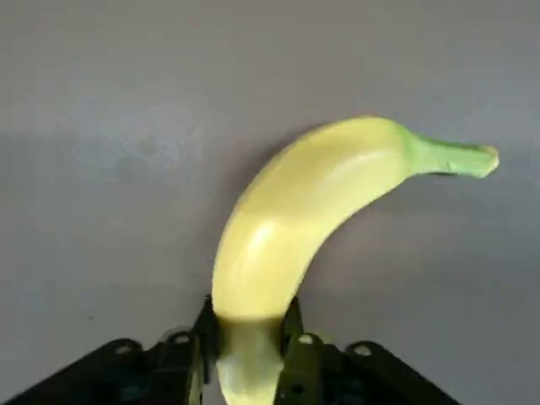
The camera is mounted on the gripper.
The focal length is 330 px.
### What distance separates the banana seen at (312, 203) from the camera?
4.7 inches.

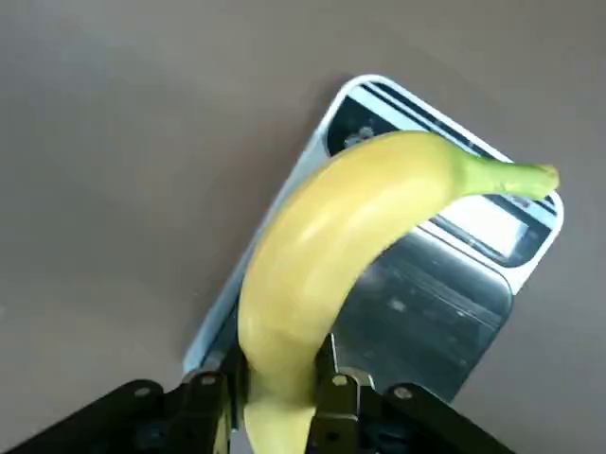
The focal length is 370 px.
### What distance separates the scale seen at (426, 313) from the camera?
7.8 inches.

